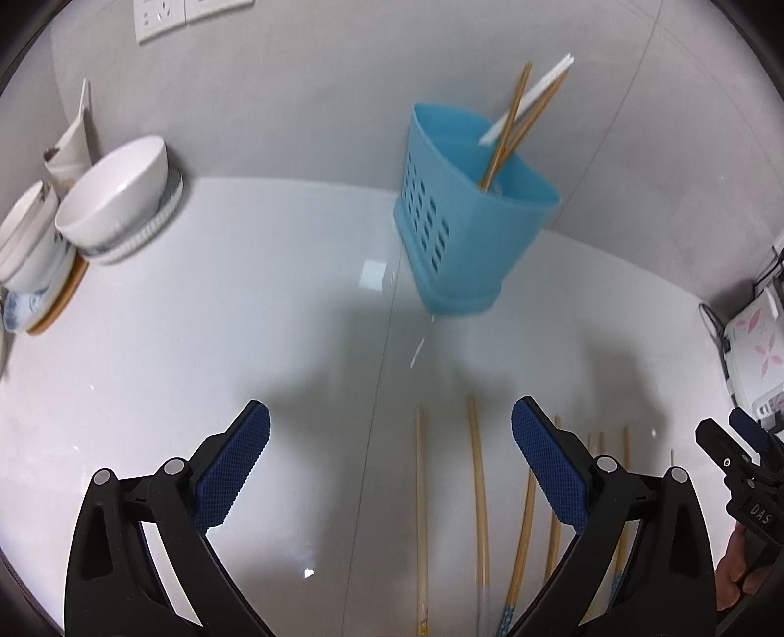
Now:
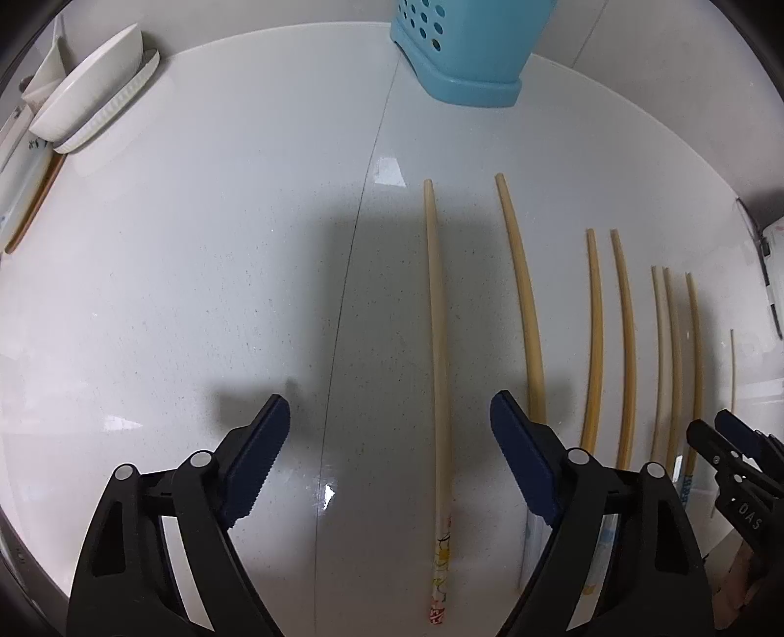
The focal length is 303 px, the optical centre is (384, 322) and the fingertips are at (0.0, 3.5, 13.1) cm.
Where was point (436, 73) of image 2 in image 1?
[431, 289]
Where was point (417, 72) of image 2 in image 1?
[416, 277]
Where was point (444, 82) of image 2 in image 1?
[436, 299]
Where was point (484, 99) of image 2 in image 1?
[468, 309]
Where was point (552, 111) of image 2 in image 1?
[526, 302]
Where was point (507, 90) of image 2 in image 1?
[489, 299]
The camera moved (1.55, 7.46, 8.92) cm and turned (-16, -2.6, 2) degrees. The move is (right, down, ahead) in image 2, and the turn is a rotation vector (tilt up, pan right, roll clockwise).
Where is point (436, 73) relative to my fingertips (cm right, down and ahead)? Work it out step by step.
Same point in image 1: (431, 289)
Lens distortion: too large to triangulate
Depth by eye ≈ 16.0 cm
Right of the camera ≈ 3.8 cm
Down from the camera ≈ -17.8 cm
From the fingertips = (right, down, depth) - fingertips = (3.8, -17.8, 16.0) - (0.0, 3.5, 13.1) = (3.8, -21.3, 2.9) cm
Between the fingers? no
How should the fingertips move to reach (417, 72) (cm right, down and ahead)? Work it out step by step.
Same point in image 1: (416, 277)
Lens distortion: too large to triangulate
Depth by eye ≈ 17.1 cm
Right of the camera ≈ 2.5 cm
Down from the camera ≈ -19.0 cm
From the fingertips = (right, down, depth) - fingertips = (2.5, -19.0, 17.1) - (0.0, 3.5, 13.1) = (2.5, -22.5, 4.0) cm
Between the fingers? no
